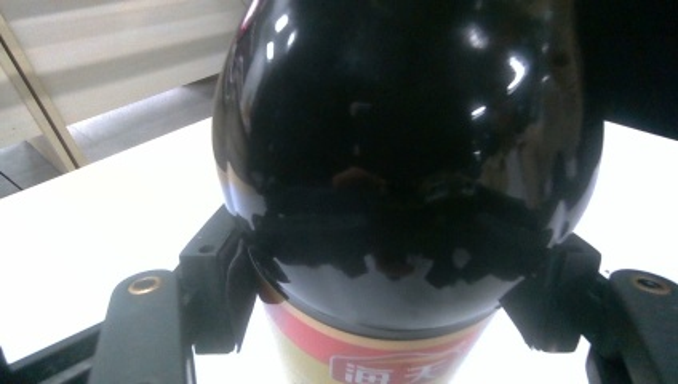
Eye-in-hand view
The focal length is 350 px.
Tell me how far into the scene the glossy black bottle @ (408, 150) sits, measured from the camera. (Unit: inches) Looks like 2 in.
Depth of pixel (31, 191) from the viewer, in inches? Somewhere near 12 in.
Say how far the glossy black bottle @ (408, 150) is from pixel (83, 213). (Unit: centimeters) Close to 30 cm.
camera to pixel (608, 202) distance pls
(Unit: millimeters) About 289 mm.
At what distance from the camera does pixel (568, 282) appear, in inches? I'd estimate 3 in.
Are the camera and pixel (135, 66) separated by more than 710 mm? yes
